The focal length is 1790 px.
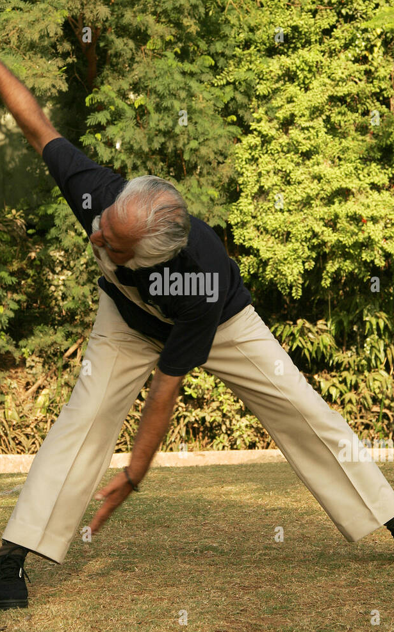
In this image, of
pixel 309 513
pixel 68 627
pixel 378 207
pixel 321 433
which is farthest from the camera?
pixel 378 207

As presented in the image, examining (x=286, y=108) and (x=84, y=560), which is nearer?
(x=84, y=560)

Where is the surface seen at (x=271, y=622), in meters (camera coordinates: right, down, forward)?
(0.25, 1.03, 6.02)

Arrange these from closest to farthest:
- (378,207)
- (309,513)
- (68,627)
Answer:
(68,627) < (309,513) < (378,207)

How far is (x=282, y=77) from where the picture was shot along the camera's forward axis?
1960cm

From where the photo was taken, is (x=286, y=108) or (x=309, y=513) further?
(x=286, y=108)

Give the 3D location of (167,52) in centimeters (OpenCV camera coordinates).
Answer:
(-31, -275, 1868)

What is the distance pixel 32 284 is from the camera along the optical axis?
20549 mm

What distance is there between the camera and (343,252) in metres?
18.9

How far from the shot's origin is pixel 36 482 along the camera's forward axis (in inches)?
258

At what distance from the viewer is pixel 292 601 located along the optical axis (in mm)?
6464

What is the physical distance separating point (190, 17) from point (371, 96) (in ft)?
7.17

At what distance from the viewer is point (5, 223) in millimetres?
20016

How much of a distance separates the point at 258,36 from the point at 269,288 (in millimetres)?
2954

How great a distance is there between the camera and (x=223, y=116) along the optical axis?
65.5 feet

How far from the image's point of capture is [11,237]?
20.1 metres

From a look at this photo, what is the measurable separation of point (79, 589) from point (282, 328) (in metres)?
13.5

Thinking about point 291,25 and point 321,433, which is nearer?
point 321,433

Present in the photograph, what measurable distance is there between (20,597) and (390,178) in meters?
13.5

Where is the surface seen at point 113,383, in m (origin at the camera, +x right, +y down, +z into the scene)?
(-0.32, 0.26, 6.83)

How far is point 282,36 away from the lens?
1971cm

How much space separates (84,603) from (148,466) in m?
0.64

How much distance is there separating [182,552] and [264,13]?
12.5 m
